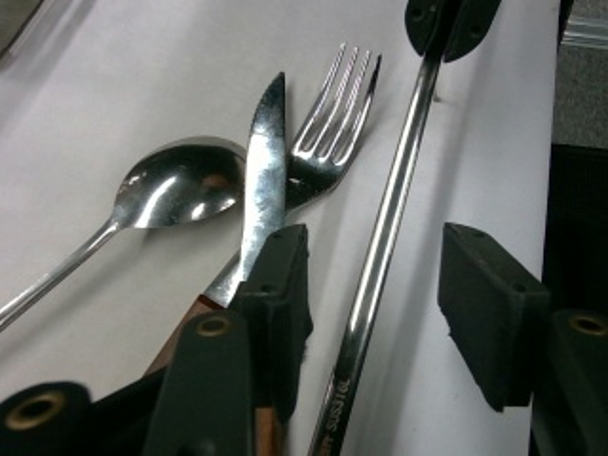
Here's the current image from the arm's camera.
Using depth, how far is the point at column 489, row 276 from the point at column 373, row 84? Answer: 11.5 centimeters
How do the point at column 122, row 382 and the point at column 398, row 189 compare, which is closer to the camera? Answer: the point at column 398, row 189
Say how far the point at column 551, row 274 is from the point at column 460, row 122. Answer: 10.4 centimeters
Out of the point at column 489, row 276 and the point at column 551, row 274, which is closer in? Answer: the point at column 489, row 276
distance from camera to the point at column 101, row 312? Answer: 14.8 centimeters
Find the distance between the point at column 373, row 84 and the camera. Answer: 16.6 centimeters
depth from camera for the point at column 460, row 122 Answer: 15.7 centimeters
